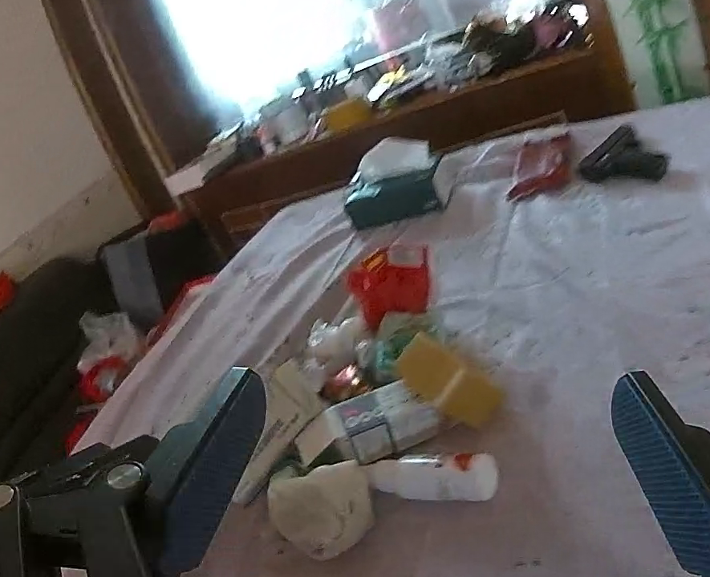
Depth ordering question: pixel 220,140 in front of pixel 319,478 relative to the camera? Return a boolean.
Answer: False
Depth ordering question: pixel 283,171 in front of pixel 501,87 relative to the camera? Return a boolean.
Answer: False
Depth ordering question: pixel 184,131 in front of pixel 307,127 relative to the camera? Return a boolean.
Answer: False
How far off is pixel 464,555 from whoever took this picture?
Answer: About 10.0 inches
Estimate the real-world distance between pixel 283,171 and pixel 501,87.
Answer: About 22.2 inches
